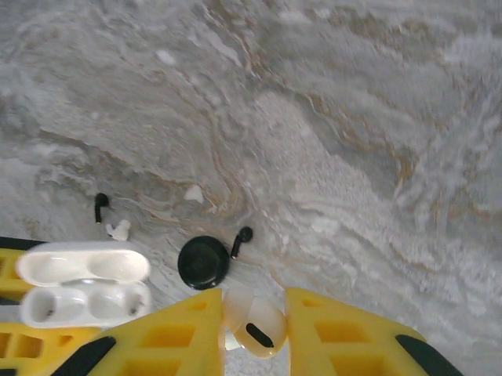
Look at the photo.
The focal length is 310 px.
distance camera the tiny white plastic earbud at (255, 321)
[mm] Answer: About 85mm.
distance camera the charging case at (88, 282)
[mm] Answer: About 153mm.
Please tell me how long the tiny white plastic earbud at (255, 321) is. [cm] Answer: About 2.0cm.
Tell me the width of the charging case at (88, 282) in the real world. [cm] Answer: About 5.4cm.
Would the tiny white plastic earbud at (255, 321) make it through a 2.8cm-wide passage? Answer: Yes.
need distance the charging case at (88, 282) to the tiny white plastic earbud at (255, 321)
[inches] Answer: About 4.3in.
